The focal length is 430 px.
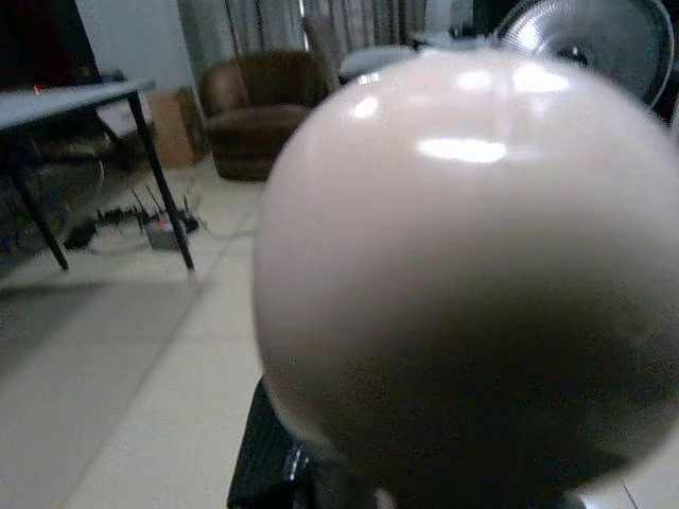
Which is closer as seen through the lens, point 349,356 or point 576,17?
point 349,356

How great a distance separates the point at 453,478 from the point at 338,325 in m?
0.032

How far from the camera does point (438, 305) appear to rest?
0.055m

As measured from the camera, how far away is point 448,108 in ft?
0.211

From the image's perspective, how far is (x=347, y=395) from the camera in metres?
0.067

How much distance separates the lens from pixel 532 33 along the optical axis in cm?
105.9

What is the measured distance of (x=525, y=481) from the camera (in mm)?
69

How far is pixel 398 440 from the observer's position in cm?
6.6

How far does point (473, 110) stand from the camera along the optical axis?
0.063 metres

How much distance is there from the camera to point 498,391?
58mm

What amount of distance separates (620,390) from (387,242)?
0.041 meters

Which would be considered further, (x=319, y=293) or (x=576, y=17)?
(x=576, y=17)

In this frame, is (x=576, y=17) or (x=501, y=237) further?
(x=576, y=17)

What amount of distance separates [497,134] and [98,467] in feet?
3.558

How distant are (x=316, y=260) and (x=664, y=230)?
0.163 feet

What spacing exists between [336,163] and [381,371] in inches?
1.23

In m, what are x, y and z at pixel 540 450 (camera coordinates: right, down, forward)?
(0.030, 0.030, 0.065)

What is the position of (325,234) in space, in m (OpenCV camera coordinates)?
(-0.003, -0.003, 0.062)

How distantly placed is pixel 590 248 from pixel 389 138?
3.1 centimetres

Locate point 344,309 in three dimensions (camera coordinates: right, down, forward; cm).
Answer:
(0.0, 0.8, 6.2)

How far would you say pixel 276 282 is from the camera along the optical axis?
71 mm
